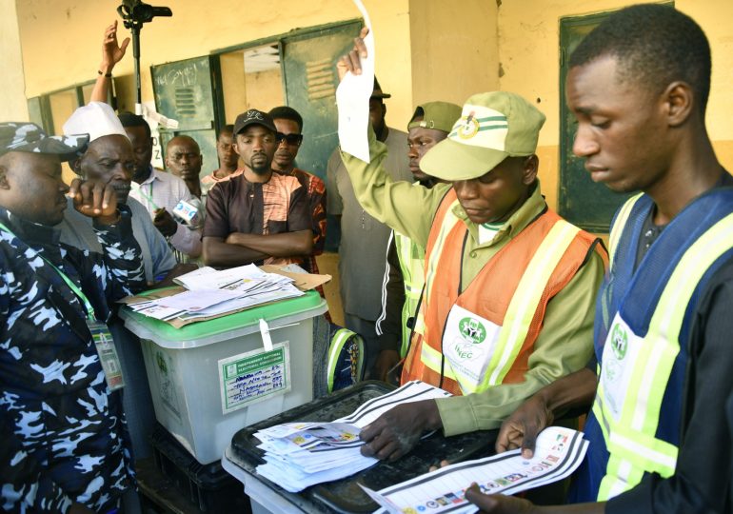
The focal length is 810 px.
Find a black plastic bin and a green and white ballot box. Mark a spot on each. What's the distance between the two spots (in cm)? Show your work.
Black plastic bin: at (367, 478), depth ≈ 160.8 cm
Green and white ballot box: at (228, 369), depth ≈ 199.2 cm
Difference in the image plane ≈ 38.0 cm
Depth difference = 199.2 - 160.8 = 38.4 cm
Straight-line distance = √(difference in the image plane² + depth difference²) = √(38.0² + 38.4²) = 54.0 cm
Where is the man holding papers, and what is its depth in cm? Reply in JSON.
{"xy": [482, 270], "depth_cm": 202.8}
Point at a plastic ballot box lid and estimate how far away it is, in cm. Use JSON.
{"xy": [223, 322], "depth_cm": 195.6}
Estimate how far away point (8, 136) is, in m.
1.95
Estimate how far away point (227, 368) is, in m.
1.99
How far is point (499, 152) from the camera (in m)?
1.97
